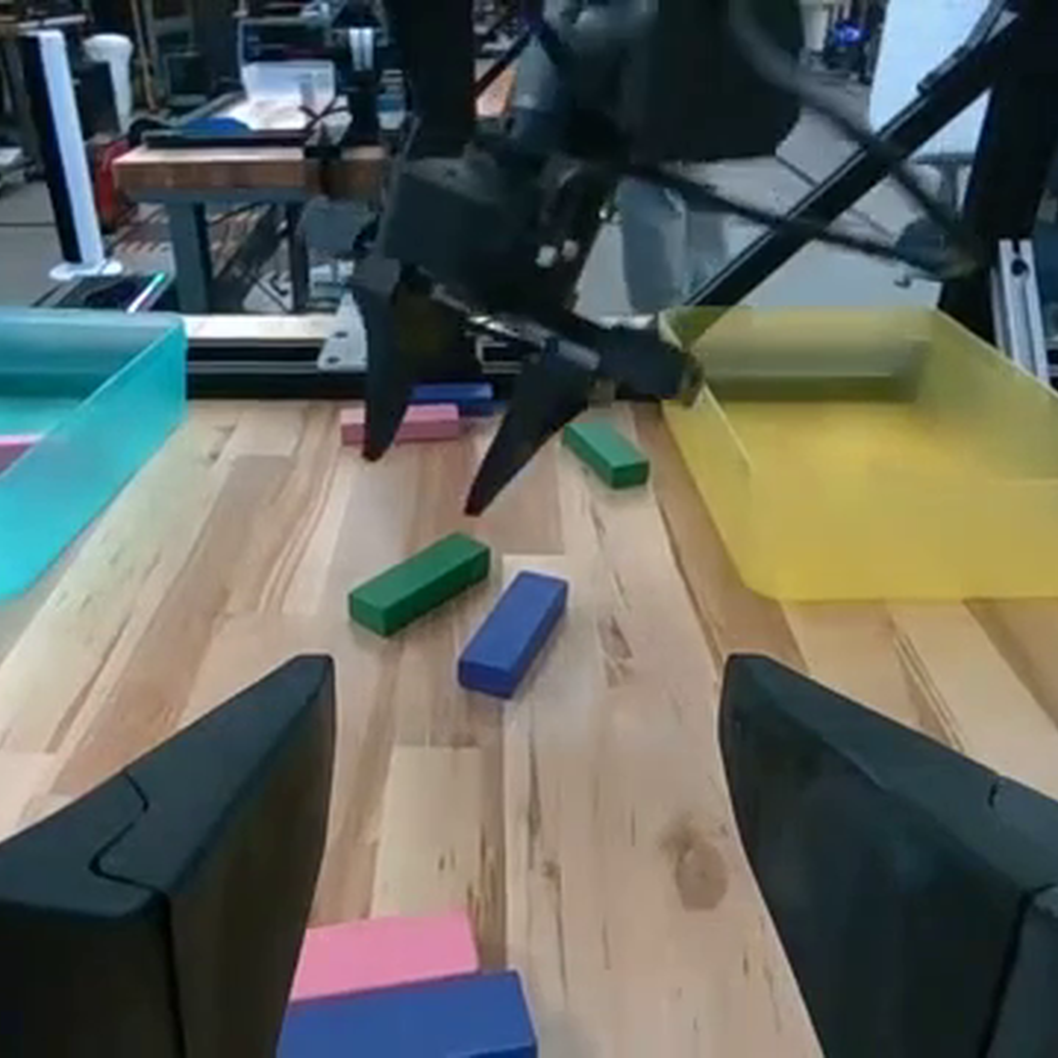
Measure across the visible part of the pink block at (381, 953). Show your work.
Real size ≈ 2.1 cm
Edges: (376, 917), (387, 986)
Size in pixels = √((387 − 376)² + (986 − 917)²) = 70 px
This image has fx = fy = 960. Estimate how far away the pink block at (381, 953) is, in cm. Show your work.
Distance = focal length × real size ÷ size in pixels = 960 × 2.1 ÷ 70 = 28.8 cm
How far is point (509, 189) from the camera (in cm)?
34.6
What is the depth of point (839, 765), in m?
0.081
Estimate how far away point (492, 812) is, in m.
0.344
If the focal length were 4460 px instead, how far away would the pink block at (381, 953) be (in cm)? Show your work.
Distance = focal length × real size ÷ size in pixels = 4460 × 2.1 ÷ 70 = 133.8 cm
